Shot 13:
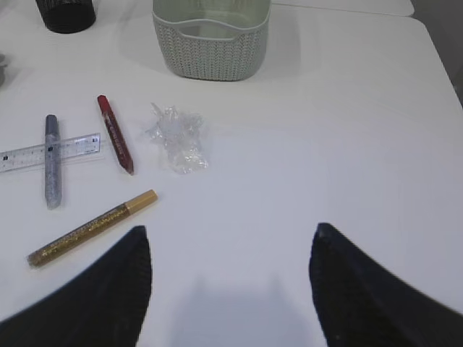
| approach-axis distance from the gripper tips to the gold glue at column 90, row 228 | 193 mm. |
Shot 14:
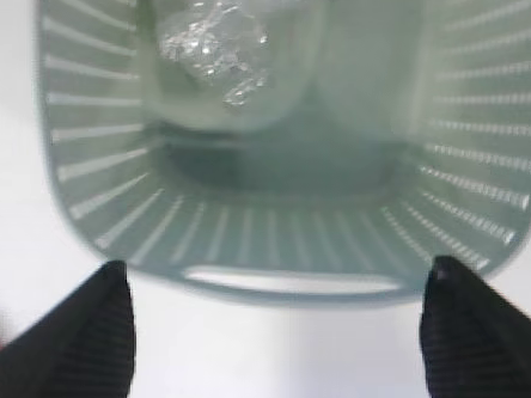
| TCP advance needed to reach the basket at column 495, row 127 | 101 mm. |
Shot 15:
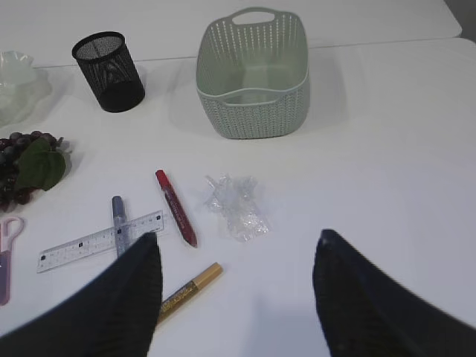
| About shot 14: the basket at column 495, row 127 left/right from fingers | Right by 83 mm. |
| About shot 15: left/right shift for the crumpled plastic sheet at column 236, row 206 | Right by 6 mm. |
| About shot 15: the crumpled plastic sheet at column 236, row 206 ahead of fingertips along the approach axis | 292 mm. |
